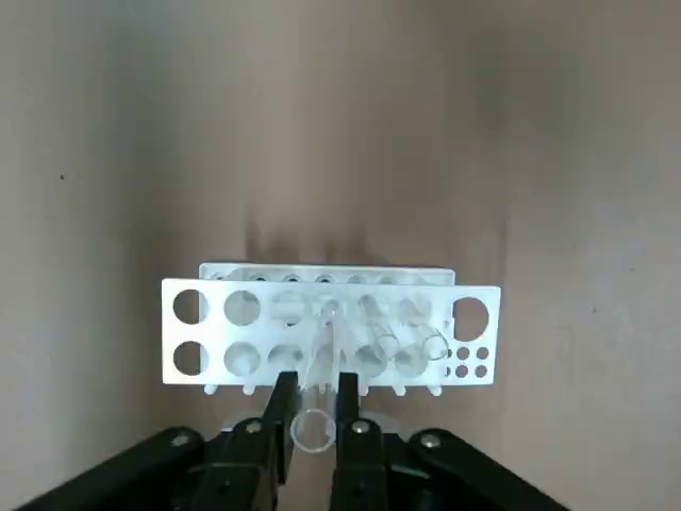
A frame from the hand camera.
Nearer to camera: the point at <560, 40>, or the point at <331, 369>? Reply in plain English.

Comparing the point at <560, 40> and the point at <331, 369>, the smaller distance from the camera belongs to the point at <331, 369>.

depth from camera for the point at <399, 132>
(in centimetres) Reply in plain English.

In this image, the depth of the point at <399, 132> is roughly 35.3 cm.

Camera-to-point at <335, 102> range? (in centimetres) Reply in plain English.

The point at <335, 102> lies at roughly 34.6 cm from the camera.

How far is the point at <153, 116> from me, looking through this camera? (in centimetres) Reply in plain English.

In this image, the depth of the point at <153, 116> is roughly 33.7 cm.

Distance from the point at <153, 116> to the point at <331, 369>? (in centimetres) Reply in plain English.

Going straight from the point at <331, 369> to the point at <153, 116> covers 25.2 cm.

